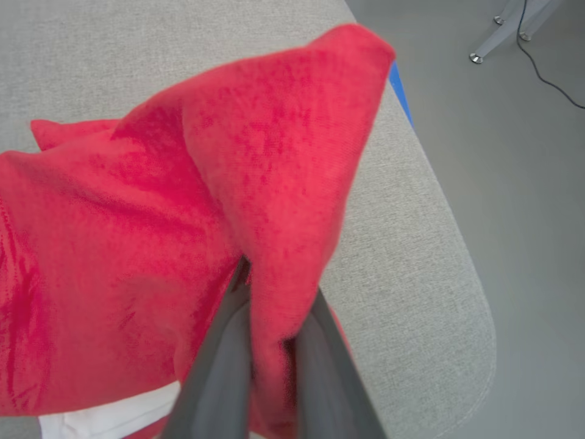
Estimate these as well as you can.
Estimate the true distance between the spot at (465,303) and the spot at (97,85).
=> 30.4 centimetres
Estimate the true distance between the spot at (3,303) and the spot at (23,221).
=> 4.6 centimetres
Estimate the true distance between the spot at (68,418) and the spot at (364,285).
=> 19.2 centimetres
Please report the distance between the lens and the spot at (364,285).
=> 21.3 centimetres
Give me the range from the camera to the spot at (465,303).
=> 22.0 centimetres
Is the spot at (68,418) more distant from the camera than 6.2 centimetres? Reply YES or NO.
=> YES
